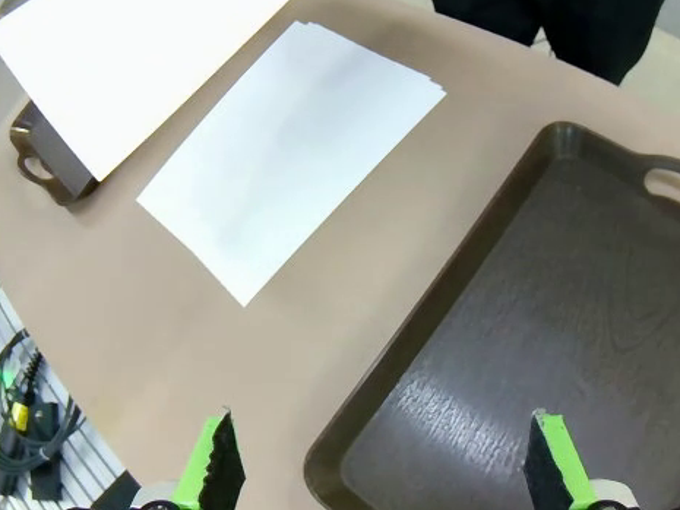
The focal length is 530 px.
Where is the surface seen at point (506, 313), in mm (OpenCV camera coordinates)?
(136, 48, 417)

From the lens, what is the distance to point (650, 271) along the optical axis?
0.390 metres

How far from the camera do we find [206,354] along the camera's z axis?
494 mm

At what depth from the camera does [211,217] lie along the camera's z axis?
551mm

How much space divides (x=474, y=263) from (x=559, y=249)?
0.075 m

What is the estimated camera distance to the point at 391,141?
51.6 centimetres

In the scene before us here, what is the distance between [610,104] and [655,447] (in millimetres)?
322

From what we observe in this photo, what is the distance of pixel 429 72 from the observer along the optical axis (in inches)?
21.04

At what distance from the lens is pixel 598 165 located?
0.434 metres

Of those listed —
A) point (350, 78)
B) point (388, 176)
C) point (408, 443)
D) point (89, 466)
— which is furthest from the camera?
point (89, 466)

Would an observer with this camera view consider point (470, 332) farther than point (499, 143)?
No

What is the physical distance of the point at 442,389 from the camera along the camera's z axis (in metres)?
0.412

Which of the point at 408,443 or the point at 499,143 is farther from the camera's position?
the point at 499,143

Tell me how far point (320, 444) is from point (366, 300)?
0.132 metres

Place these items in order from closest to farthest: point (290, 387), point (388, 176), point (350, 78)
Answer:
point (290, 387) < point (388, 176) < point (350, 78)

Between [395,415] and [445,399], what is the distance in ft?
0.140

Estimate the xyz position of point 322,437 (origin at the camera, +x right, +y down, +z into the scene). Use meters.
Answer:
(-0.015, 0.144, 0.401)

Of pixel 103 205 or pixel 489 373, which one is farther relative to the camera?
pixel 103 205

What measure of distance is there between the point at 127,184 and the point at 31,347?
0.347 m

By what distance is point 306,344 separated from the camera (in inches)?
18.29

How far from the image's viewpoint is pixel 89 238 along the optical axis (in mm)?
602

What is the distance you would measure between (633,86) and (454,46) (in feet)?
3.690

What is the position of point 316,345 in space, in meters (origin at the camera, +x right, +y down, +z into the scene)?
(-0.021, 0.080, 0.462)
